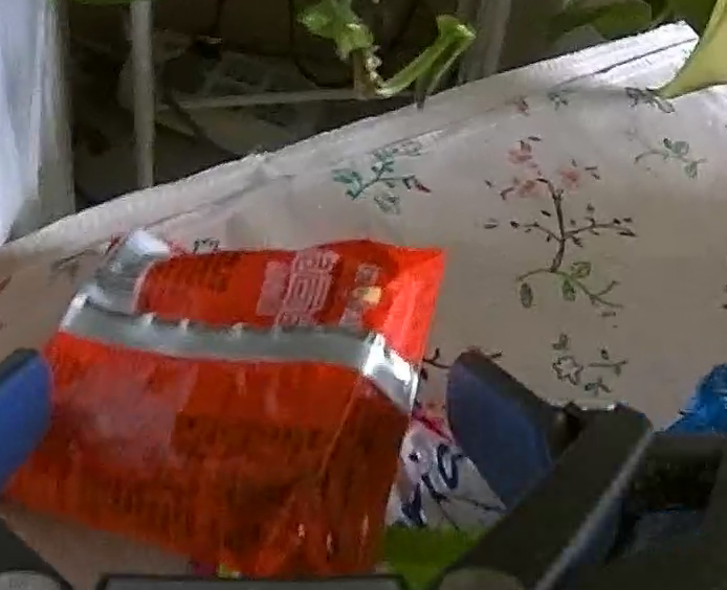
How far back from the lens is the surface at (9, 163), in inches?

Somewhere near 8.5in.

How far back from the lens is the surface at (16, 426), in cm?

12.3cm.

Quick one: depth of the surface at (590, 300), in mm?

It's about 233mm away.

